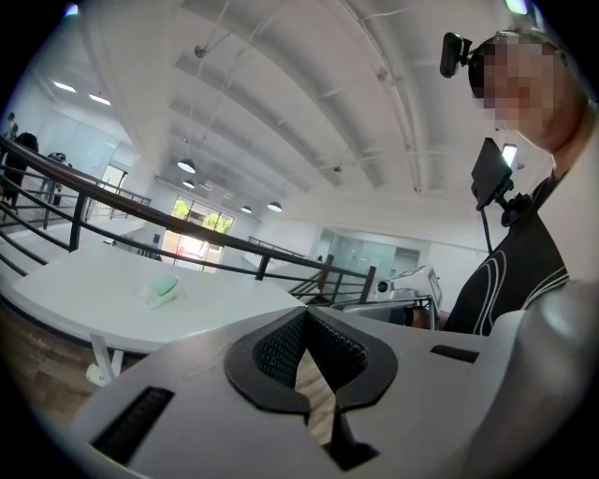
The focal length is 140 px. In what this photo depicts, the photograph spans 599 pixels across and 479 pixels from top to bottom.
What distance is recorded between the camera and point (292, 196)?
647.2 cm

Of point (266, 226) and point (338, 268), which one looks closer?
point (338, 268)

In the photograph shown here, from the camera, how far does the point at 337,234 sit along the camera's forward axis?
6.541 m

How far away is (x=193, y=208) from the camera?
5.638 meters

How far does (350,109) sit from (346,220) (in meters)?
3.049

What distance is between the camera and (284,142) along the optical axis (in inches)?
140.73

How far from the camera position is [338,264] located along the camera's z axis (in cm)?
618.4

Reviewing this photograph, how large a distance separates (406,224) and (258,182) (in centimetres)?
560.1

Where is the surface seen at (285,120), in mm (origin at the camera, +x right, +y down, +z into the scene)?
(-405, -2900, 2854)

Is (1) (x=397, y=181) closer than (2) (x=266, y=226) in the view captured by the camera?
Yes

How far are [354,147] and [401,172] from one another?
4.638ft

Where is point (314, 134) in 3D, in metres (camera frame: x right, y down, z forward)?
(0.308, -2.597, 3.041)

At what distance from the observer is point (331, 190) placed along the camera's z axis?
5138mm

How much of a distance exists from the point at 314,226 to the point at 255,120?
396.6cm

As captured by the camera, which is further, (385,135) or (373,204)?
(373,204)

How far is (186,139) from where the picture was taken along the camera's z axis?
3002 millimetres

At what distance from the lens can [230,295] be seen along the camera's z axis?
2.213 ft
